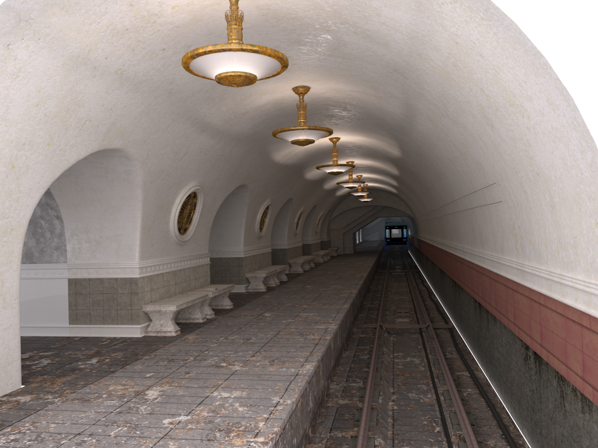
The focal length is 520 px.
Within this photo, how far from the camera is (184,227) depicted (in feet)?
33.6

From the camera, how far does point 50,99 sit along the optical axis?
5314 millimetres

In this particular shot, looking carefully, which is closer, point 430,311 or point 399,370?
point 399,370

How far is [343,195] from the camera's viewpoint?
98.5ft

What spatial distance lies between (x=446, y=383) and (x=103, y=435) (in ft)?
19.4

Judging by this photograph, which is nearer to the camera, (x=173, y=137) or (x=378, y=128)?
(x=173, y=137)

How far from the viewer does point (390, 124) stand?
9961mm

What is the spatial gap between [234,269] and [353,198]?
18888 millimetres

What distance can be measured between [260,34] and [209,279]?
22.2 ft

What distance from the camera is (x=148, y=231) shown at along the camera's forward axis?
8.78 meters

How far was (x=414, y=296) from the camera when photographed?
1957 centimetres

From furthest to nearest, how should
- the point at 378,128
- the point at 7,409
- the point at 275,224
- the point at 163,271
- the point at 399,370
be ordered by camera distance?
the point at 275,224 → the point at 378,128 → the point at 399,370 → the point at 163,271 → the point at 7,409

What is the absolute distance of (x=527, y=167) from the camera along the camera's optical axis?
4.87m

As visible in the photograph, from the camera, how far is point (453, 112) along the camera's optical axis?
6.28m

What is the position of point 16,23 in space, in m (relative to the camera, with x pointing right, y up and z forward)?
(-2.34, 1.67, 4.29)

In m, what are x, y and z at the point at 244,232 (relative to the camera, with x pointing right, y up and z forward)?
(-1.52, -0.24, 14.43)

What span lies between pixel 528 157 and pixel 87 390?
508cm

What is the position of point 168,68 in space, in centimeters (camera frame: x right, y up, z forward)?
(-159, 190, 633)

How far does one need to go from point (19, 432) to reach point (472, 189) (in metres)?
6.74

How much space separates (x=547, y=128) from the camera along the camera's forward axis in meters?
3.93

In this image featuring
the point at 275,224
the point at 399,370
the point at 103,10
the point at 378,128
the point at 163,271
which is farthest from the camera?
the point at 275,224

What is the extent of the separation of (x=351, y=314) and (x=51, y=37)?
8.63 m

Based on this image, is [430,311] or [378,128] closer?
[378,128]
